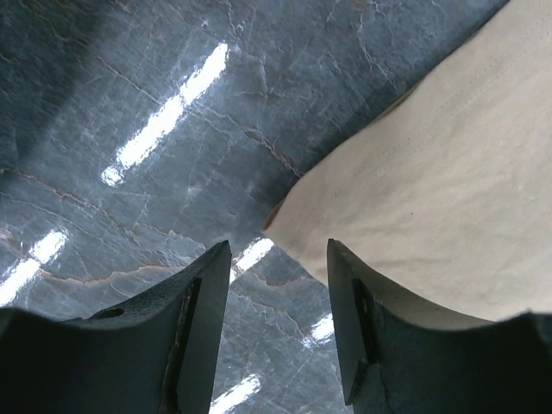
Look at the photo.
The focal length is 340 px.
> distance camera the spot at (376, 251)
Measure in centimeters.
17.1
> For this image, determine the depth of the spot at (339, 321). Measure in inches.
4.6
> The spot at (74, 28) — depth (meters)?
0.129
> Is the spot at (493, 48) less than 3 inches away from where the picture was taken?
Nope.
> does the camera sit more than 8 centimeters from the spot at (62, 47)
Yep.
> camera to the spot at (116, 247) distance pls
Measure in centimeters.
16.3
